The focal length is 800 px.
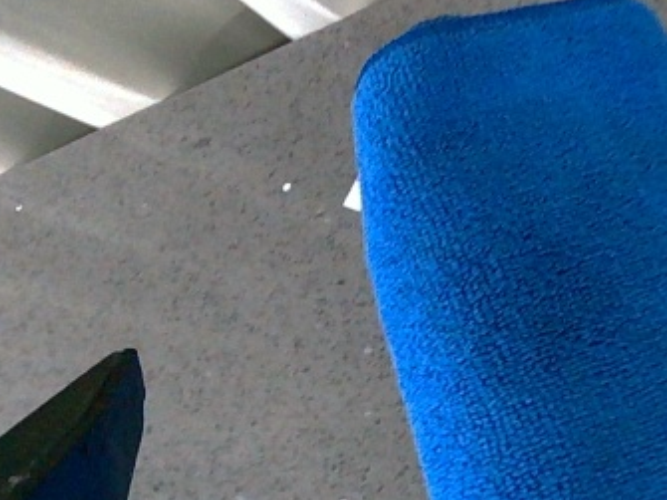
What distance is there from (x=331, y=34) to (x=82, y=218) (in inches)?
7.93

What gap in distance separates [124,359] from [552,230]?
13.3 cm

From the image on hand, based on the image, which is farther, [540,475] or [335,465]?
[335,465]

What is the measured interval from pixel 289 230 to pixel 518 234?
0.799 feet

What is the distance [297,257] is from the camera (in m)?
0.43

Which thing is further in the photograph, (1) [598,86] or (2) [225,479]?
(2) [225,479]

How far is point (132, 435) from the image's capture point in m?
0.10

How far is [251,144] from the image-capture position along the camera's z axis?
46.2cm

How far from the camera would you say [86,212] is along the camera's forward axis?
0.52m

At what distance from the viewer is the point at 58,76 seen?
1.526ft

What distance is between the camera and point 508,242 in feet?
0.66

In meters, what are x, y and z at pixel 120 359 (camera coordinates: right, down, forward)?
(-0.026, 0.013, 0.098)

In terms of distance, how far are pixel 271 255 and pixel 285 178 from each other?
4.4 cm

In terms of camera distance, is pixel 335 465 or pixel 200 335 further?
pixel 200 335

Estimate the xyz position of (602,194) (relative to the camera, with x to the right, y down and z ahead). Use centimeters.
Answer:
(7.1, -1.5, 20.6)

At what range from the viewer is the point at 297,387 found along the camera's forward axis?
1.335ft

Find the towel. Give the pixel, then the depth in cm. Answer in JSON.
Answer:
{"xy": [582, 347], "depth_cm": 18.9}

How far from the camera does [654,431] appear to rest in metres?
0.18
